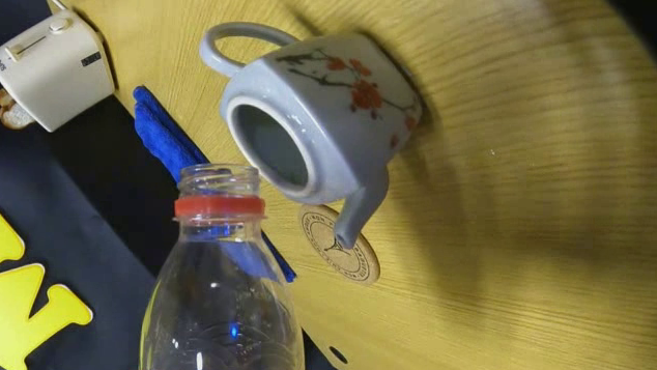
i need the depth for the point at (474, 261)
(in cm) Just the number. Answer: 16.1
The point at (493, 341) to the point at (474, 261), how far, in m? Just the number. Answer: 0.074
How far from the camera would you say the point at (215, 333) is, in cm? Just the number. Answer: 7.7
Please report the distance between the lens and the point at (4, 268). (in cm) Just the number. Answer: 36.7
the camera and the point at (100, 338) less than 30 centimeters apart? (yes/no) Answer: no
